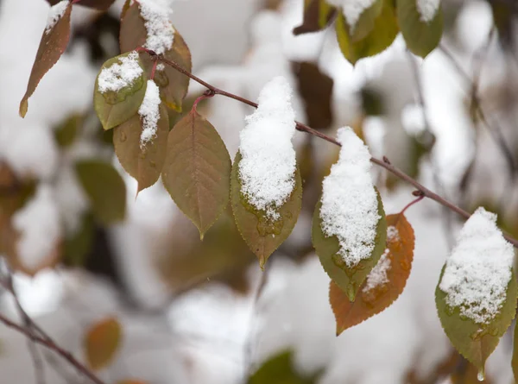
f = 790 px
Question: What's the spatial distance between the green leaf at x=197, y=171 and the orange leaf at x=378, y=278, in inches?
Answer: approximately 3.5 inches

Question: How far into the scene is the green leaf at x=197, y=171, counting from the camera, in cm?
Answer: approximately 30.1 centimetres

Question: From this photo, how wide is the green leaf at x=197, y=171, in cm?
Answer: approximately 2.7 centimetres

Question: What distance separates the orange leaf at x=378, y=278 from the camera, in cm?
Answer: approximately 32.6 centimetres

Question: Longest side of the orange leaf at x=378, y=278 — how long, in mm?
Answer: approximately 53 millimetres

